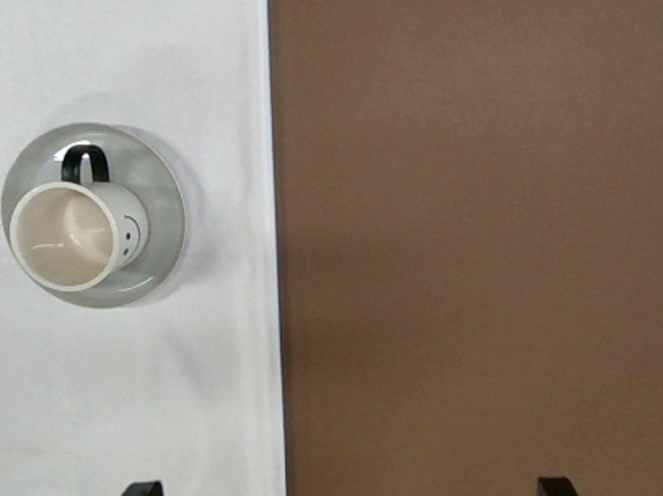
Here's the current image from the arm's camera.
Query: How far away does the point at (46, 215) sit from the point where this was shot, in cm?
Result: 59.5 centimeters
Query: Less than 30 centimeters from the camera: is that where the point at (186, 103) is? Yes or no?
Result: No
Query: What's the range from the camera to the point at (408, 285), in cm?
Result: 63.0 centimeters
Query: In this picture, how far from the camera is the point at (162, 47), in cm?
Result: 62.5 centimeters
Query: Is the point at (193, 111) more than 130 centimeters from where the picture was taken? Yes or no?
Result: No
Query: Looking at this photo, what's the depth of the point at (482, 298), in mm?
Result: 623 millimeters
